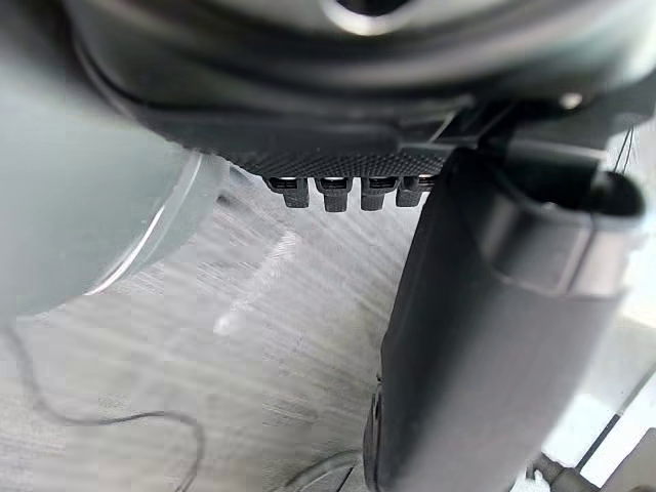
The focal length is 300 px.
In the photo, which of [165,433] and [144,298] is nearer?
[144,298]

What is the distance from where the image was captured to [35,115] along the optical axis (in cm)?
7.8

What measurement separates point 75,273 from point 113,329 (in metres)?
0.61

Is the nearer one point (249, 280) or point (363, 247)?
point (249, 280)

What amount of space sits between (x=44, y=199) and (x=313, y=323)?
789 millimetres

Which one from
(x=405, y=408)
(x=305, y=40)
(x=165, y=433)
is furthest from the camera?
(x=165, y=433)

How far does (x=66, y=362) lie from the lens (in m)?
0.58

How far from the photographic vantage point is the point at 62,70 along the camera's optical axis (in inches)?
2.86

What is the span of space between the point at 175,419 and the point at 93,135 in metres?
0.85

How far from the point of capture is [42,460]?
2.051 ft

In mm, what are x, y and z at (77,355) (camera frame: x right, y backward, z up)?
(-513, -591, -180)

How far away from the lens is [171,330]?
2.195 feet

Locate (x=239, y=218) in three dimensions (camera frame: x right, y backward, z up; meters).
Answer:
(-0.217, -0.652, 0.093)

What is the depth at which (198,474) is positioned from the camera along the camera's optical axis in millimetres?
846

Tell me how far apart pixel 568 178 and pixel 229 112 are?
0.05 metres

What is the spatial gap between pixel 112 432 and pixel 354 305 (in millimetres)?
649

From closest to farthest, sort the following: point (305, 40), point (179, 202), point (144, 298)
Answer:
point (305, 40) < point (179, 202) < point (144, 298)

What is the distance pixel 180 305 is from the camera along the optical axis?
0.66 metres

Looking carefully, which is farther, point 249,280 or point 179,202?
point 249,280

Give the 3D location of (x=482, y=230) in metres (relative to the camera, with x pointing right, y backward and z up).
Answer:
(0.021, -0.044, 0.005)

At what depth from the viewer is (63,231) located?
0.347ft

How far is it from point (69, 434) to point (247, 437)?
16.55 inches

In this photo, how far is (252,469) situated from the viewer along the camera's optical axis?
94.6cm
